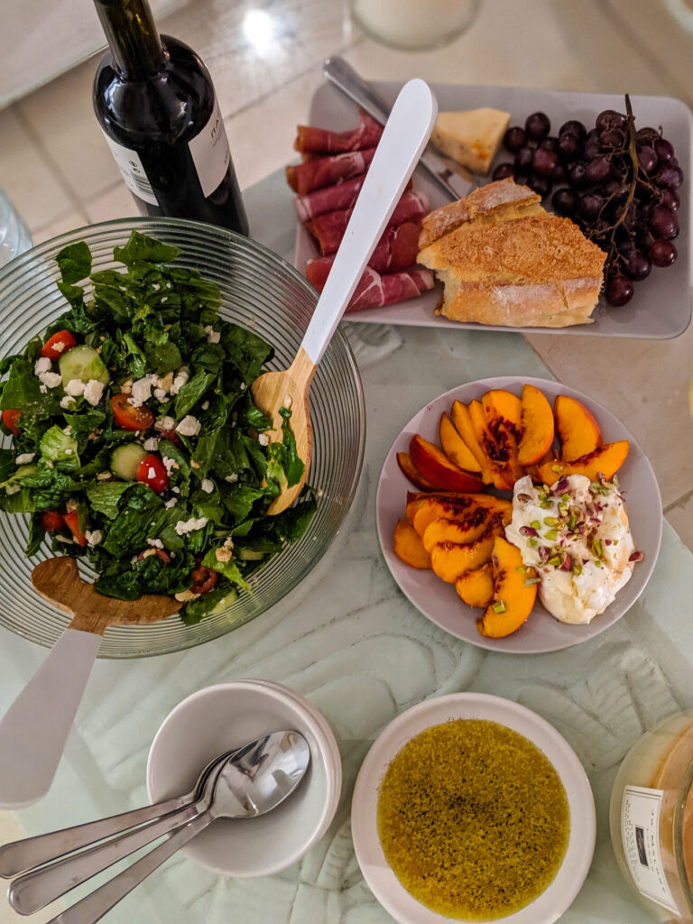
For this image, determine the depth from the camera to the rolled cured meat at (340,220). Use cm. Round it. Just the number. 88
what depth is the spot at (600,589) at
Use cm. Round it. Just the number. 78
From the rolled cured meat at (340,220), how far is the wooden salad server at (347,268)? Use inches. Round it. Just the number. 8
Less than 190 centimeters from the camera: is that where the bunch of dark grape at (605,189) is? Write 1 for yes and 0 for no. 1
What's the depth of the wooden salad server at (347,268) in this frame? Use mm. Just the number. 701
